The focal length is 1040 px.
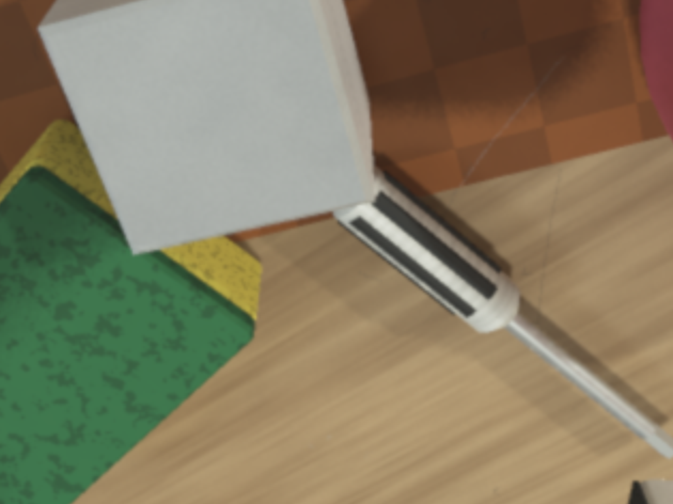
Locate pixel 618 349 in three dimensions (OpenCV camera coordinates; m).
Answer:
(0.071, 0.024, 0.267)

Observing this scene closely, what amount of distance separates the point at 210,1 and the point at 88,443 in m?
0.123

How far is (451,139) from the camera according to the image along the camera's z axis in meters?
0.234

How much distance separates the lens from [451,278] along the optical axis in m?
0.237

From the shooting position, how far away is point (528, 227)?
24.7 centimetres

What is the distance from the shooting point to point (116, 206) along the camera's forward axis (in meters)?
0.190

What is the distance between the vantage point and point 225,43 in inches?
6.77

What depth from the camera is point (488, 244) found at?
0.250 metres

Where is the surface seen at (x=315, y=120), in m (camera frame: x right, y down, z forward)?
(-0.004, -0.023, 0.180)

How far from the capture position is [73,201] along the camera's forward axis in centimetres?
21.1

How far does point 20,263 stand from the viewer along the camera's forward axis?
0.716ft

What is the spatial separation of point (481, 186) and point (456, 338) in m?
0.044

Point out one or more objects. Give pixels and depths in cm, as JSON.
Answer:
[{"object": "cube", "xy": [216, 75], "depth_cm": 17.5}, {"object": "sponge", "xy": [43, 344], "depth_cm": 23.0}, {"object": "screwdriver", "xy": [475, 289], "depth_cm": 23.9}]
